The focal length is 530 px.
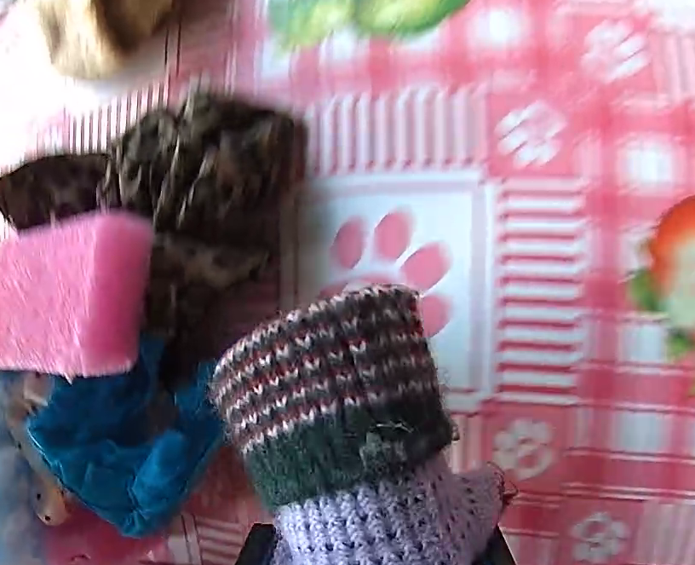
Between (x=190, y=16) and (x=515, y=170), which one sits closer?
(x=515, y=170)

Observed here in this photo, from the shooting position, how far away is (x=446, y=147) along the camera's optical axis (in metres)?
0.142

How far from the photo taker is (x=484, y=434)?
0.136 meters

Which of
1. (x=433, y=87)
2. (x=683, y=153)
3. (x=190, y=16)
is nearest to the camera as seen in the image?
(x=683, y=153)

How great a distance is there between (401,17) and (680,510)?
0.164 meters

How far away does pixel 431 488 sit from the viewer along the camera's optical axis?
9.0 centimetres

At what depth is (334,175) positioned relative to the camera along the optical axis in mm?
154

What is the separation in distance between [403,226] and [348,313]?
1.96 inches

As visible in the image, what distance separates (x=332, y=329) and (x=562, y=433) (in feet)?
0.237

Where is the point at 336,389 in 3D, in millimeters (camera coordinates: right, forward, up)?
(-2, 96, -20)

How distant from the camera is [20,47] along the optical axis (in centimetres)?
22.0

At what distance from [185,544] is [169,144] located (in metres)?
0.141

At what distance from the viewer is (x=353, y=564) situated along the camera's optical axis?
79 millimetres

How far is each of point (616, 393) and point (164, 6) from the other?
7.46 inches

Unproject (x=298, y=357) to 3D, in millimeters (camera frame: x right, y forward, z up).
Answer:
(-9, 98, -14)

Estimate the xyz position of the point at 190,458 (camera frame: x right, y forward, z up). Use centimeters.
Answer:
(-4.5, 13.6, -4.7)

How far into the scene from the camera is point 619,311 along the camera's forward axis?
124 mm

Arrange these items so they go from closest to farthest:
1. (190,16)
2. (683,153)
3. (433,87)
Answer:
(683,153) < (433,87) < (190,16)

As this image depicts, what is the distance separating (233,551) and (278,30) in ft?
0.593

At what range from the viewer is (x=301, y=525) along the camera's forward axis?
0.281 feet

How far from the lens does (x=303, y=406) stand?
9.4 cm
